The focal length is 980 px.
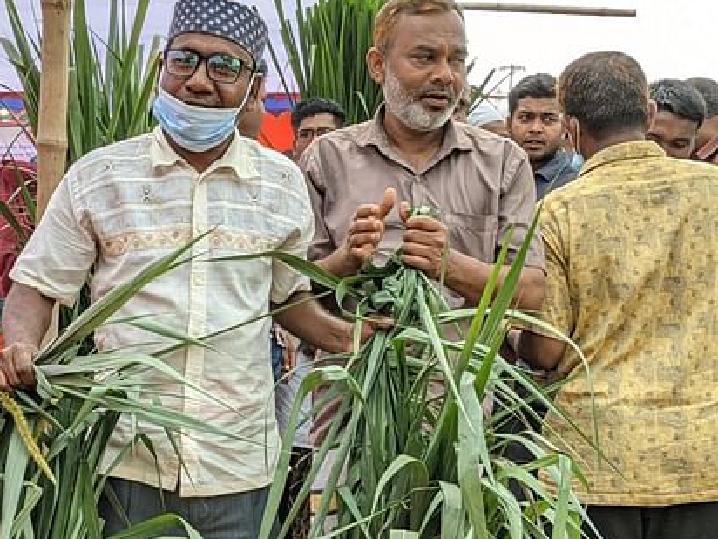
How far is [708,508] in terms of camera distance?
6.71 ft

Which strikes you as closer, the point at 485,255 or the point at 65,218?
the point at 65,218

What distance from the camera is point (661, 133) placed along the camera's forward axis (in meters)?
3.30

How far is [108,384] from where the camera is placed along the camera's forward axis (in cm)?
146

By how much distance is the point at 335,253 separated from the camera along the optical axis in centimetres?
171

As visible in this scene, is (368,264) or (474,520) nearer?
(474,520)

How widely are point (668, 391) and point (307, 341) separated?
2.41 feet

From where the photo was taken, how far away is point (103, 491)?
5.30 ft

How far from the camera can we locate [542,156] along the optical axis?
366cm

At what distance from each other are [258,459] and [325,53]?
1871 millimetres

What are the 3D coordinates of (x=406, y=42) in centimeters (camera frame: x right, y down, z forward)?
(9, -45, 196)

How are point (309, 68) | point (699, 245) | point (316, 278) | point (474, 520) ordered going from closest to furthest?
point (474, 520) → point (316, 278) → point (699, 245) → point (309, 68)

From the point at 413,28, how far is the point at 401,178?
30 cm

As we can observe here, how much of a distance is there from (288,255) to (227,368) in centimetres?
28

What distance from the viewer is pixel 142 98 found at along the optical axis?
213cm

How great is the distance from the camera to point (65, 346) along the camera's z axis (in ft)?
4.89

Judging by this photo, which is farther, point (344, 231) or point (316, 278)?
point (344, 231)

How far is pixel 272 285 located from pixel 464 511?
0.63m

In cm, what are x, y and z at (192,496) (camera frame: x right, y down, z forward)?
(-28, 38, 162)

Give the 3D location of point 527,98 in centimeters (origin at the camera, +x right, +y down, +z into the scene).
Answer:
(62, -63, 366)

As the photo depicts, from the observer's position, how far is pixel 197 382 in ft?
5.40

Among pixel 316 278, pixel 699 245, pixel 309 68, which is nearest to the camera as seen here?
pixel 316 278

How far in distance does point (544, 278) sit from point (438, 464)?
23.6 inches
